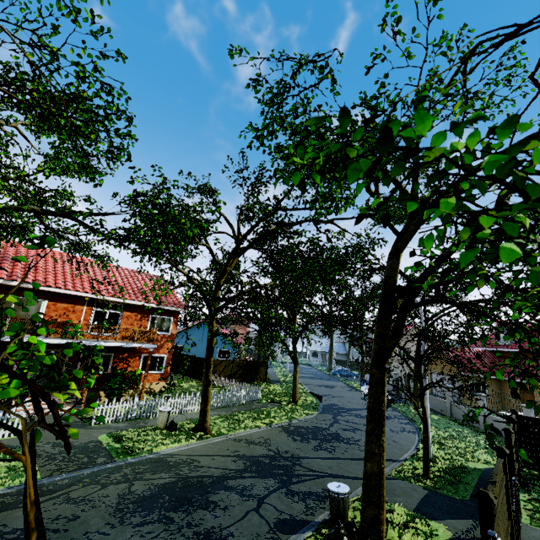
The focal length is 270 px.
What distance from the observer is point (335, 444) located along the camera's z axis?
1449 cm

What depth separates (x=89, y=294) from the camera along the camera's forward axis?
59.1 ft

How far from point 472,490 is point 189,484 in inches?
428

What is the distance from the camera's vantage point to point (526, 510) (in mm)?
9539

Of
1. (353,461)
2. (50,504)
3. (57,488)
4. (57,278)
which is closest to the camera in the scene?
(50,504)

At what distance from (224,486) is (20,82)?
15.6 meters

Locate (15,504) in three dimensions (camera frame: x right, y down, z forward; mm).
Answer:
(-7059, 6521, 7492)

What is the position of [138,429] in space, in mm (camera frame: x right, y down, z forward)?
(-6564, 7999, 13508)

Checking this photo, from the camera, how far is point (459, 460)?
13836 millimetres

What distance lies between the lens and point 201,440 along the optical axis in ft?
43.1

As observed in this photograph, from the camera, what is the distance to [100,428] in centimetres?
1324

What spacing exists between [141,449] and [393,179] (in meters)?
14.8

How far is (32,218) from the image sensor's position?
35.3ft

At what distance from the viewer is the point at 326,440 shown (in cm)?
1488

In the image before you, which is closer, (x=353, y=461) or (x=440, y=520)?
(x=440, y=520)

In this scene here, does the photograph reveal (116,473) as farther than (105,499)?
Yes

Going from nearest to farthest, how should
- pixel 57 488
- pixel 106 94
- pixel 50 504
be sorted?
pixel 106 94 → pixel 50 504 → pixel 57 488

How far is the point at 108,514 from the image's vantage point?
747 centimetres

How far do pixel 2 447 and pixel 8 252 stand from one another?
2348 centimetres

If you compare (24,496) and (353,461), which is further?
(353,461)

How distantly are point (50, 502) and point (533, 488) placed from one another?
17.9 m

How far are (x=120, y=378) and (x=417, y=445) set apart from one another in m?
18.0

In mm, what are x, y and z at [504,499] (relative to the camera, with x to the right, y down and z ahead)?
(5867, 5761, 6766)
